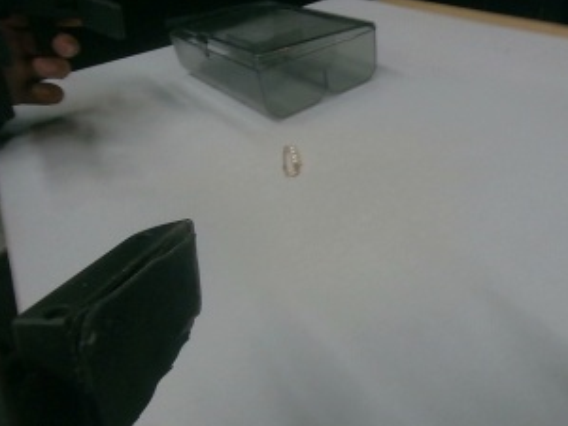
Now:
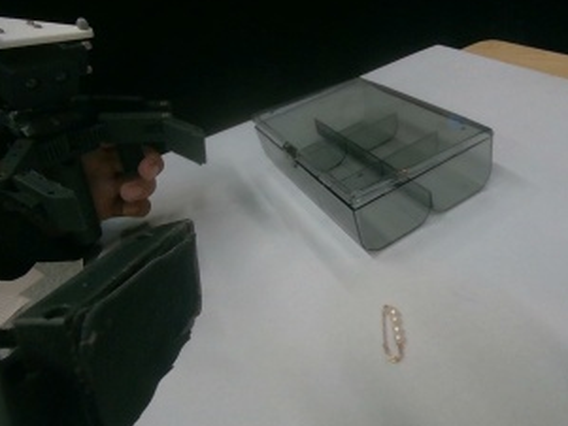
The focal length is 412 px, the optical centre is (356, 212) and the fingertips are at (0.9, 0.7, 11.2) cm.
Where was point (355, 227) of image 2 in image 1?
[260, 90]
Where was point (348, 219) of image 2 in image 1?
[253, 85]
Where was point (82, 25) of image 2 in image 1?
out of view
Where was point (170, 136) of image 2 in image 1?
[84, 11]
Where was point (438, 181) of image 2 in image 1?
[332, 64]
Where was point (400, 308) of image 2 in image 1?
[298, 146]
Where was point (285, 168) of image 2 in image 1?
[199, 67]
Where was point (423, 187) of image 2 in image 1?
[318, 64]
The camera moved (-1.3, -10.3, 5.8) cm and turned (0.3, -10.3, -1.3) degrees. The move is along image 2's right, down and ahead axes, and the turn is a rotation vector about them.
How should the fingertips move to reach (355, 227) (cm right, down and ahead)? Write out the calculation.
Same point in image 1: (260, 90)
Lens distortion: small
Without the rotation = (260, 90) rotated by (-0.3, 10.3, 1.3) degrees = (338, 94)
Disparity in y = 94 - 227 = -133 px
Pixels from centre = 94 - 212 = -118 px
Depth = (focal length * move down - pixels from centre * move ahead) / disparity = (412 * (-10.3) - (-118) * 5.8) / (-133) = (-4243.6 - (-684.4)) / (-133) = -3559.2 / (-133) = 26.8 cm
Right of the camera = (x - centre x) * depth / focal length = (355 - 356) * 26.8 / 412 = -0.1 cm
Down from the camera = (y - centre y) * depth / focal length = (227 - 212) * 26.8 / 412 = 1.0 cm
Offset = (right, down, depth) - fingertips = (-0.1, 1.0, 26.8) - (0.9, 0.7, 11.2) = (-1.0, 0.3, 15.6) cm
Is that point where the fingertips would close? no
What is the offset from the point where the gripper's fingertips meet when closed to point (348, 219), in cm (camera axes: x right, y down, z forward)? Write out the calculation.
Same point in image 1: (253, 85)
Lens distortion: small
Without the rotation = (253, 85) rotated by (-0.3, 10.3, 1.3) degrees = (332, 89)
Disparity in y = 89 - 219 = -130 px
Pixels from centre = 89 - 212 = -123 px
Depth = (focal length * move down - pixels from centre * move ahead) / disparity = (412 * (-10.3) - (-123) * 5.8) / (-130) = (-4243.6 - (-713.4)) / (-130) = -3530.2 / (-130) = 27.2 cm
Right of the camera = (x - centre x) * depth / focal length = (348 - 356) * 27.2 / 412 = -0.5 cm
Down from the camera = (y - centre y) * depth / focal length = (219 - 212) * 27.2 / 412 = 0.5 cm
Offset = (right, down, depth) - fingertips = (-0.5, 0.5, 27.2) - (0.9, 0.7, 11.2) = (-1.4, -0.2, 16.0) cm
Is that point where the fingertips would close? no
